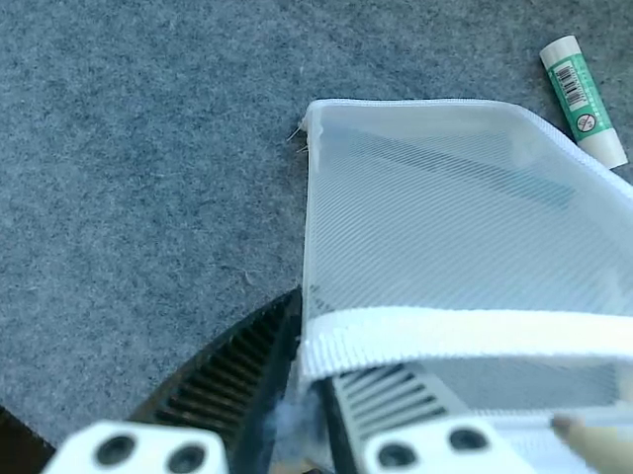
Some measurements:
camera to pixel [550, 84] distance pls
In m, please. I'd say 0.282 m.
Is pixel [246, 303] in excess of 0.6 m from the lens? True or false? false
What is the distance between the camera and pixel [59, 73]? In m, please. 0.280 m or so.
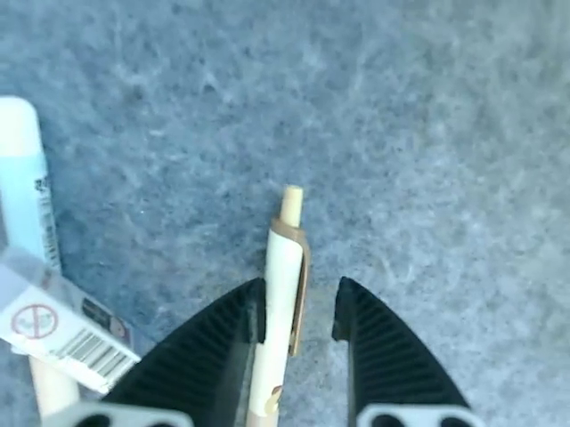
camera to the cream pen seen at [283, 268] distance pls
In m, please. I'd say 0.114 m.
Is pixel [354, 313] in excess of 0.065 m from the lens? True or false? true
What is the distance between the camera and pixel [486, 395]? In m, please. 0.144 m or so.
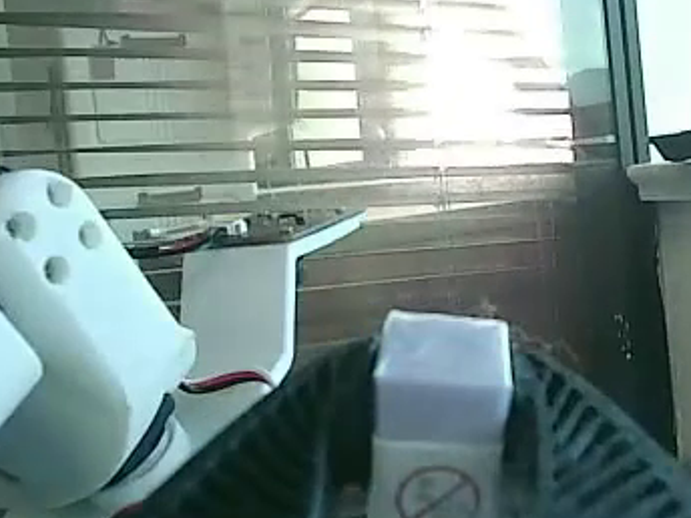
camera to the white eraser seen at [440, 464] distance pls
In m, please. I'd say 0.115 m.
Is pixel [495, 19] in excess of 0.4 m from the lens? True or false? true
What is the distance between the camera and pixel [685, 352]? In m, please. 0.755 m or so.
